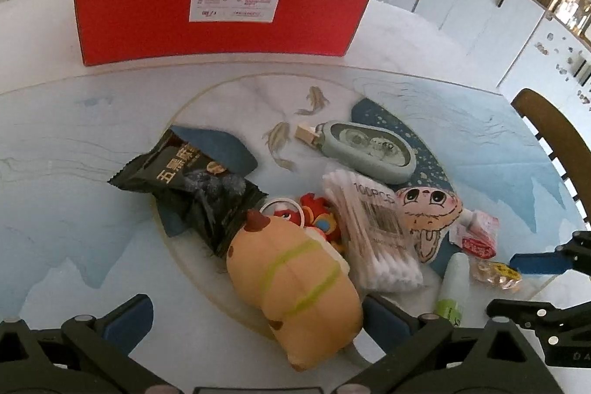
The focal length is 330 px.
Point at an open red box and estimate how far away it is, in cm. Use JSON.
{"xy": [217, 16], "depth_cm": 25.3}
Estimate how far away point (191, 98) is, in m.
0.249
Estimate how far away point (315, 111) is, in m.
0.267
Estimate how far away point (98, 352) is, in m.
0.071
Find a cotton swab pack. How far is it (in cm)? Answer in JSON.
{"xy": [374, 242], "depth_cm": 16.7}
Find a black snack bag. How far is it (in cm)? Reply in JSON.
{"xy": [192, 189], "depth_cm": 16.8}
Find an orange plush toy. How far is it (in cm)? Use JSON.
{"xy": [296, 280], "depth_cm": 12.8}
